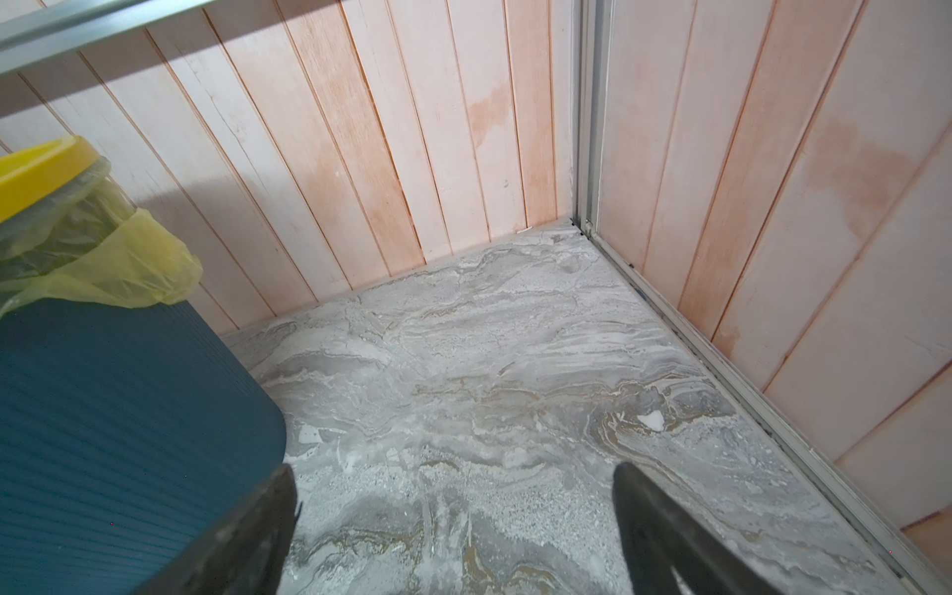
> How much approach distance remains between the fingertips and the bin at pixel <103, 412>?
Roughly 9.6 centimetres.
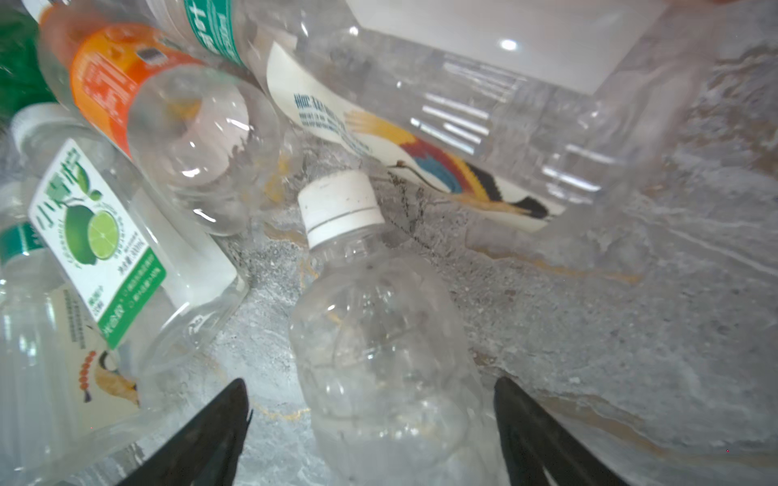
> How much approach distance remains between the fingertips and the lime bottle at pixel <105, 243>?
Roughly 5.9 centimetres.
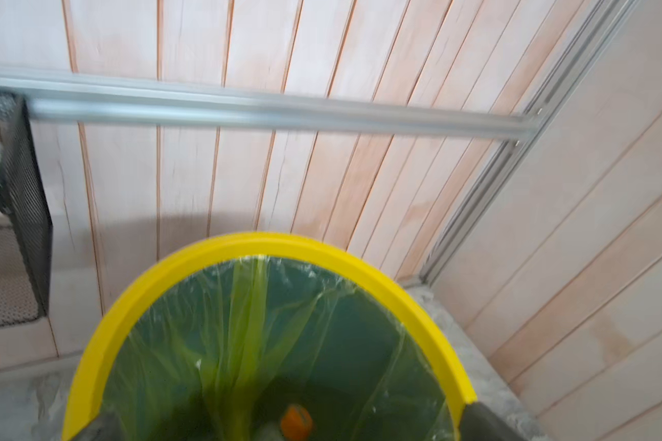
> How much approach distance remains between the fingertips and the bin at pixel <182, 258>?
Roughly 18.6 centimetres.
